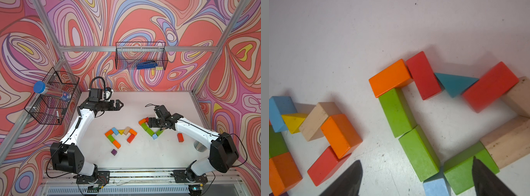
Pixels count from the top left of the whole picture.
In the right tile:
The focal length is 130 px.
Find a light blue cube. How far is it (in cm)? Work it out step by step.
Pixel: (436, 193)
Endpoints: (424, 191), (449, 184)
Apparent size = √((449 − 424)² + (191 − 184)²) = 26 px
Actual size ≈ 3.4 cm
Depth = focal length × actual size ÷ apparent size = 130 × 3.4 ÷ 26 = 17.0 cm
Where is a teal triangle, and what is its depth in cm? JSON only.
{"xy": [454, 83], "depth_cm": 17.3}
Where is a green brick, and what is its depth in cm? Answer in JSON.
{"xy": [461, 170], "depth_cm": 16.6}
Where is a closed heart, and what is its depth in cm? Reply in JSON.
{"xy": [397, 111], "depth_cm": 18.7}
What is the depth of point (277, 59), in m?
0.283
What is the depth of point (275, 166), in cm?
23.4
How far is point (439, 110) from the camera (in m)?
0.204
